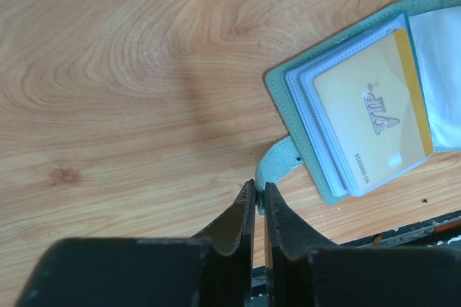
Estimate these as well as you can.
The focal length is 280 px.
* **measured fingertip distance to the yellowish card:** 0.081 m.
